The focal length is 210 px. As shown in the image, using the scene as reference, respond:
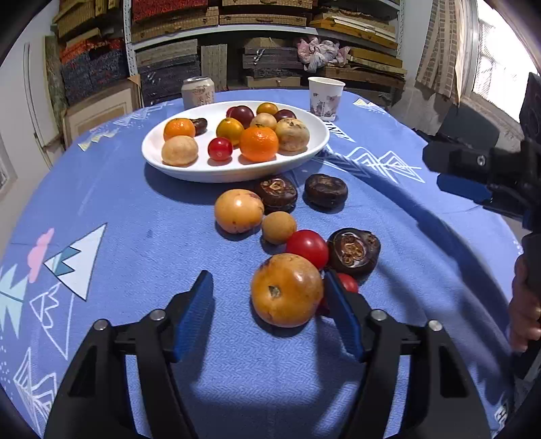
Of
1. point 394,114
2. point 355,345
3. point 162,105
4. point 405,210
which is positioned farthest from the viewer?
point 394,114

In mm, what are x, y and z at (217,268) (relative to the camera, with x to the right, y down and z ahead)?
(-38, 35, 154)

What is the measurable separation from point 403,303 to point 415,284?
0.02 metres

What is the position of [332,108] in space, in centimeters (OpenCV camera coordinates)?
(12.8, -22.4, 35.2)

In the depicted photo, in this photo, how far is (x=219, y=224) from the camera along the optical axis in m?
0.17

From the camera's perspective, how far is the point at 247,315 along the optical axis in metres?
0.13

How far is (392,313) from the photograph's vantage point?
4.96 inches

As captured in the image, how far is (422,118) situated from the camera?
1.11 meters

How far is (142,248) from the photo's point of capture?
0.16 meters

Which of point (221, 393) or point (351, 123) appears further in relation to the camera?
point (351, 123)

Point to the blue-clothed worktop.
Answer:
(135, 220)

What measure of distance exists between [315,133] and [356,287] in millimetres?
226

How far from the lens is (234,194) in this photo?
166 mm

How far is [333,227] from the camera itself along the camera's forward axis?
0.18 meters

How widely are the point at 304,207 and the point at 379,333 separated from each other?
0.15 m

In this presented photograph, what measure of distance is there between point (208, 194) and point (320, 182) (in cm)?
11.4

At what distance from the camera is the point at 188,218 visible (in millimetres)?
188

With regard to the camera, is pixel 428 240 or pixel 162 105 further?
pixel 162 105
